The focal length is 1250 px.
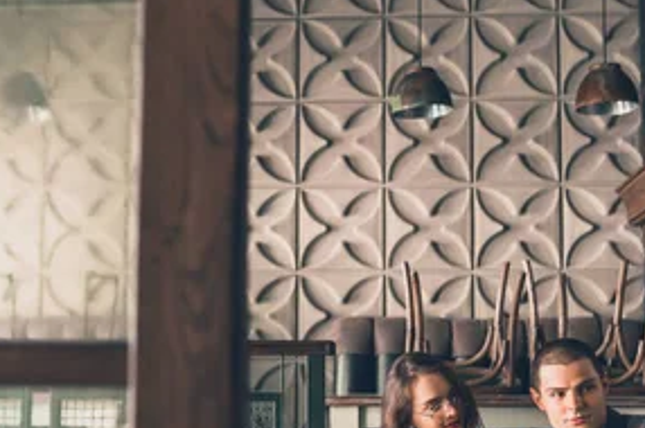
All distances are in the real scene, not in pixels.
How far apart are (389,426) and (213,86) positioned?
6.90 ft

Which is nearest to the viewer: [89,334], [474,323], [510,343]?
[89,334]

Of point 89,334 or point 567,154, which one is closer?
point 89,334

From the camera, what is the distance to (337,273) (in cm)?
725

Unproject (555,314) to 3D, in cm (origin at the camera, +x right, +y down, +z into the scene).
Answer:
(131, 57, 708)

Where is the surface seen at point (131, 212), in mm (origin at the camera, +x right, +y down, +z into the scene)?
(-202, -1, 1319)

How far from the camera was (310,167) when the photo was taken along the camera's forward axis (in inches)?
290

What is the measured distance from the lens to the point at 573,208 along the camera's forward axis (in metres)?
7.22

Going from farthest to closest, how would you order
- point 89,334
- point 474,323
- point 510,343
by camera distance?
point 474,323 > point 510,343 > point 89,334

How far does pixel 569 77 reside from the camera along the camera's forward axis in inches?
288

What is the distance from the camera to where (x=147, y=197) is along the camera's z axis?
1.26 meters

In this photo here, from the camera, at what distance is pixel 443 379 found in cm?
322

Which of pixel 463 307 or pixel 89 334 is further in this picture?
pixel 463 307

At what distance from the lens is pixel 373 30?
746 cm

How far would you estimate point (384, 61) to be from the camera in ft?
24.4

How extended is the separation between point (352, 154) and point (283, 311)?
1014mm

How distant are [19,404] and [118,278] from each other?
0.58 feet

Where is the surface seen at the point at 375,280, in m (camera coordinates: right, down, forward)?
(0.31, 0.38, 7.23)

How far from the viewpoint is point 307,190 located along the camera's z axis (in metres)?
7.33

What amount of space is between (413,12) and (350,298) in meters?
1.74

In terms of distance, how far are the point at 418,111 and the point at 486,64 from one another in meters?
1.20

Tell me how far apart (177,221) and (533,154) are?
618 cm
